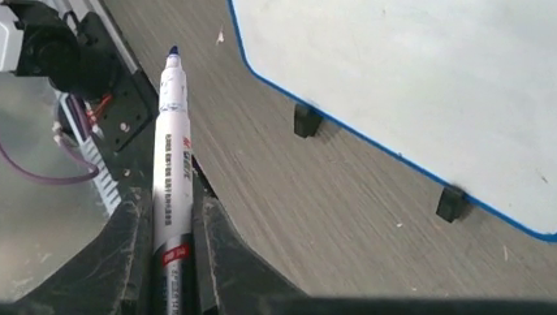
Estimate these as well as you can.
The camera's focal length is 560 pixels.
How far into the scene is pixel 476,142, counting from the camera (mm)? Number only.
378

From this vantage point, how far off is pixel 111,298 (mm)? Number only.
78

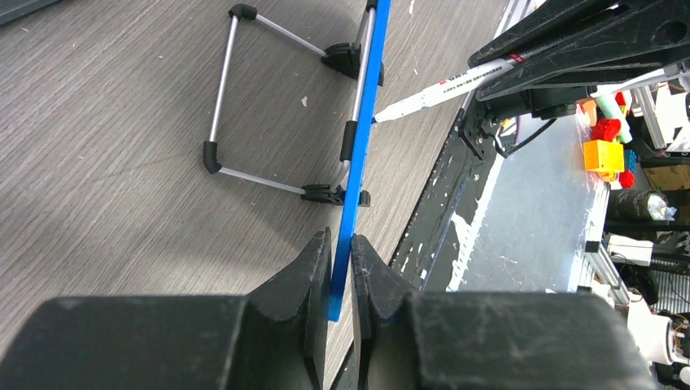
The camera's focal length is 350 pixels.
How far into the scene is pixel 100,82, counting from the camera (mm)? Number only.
247

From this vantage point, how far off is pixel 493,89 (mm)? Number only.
179

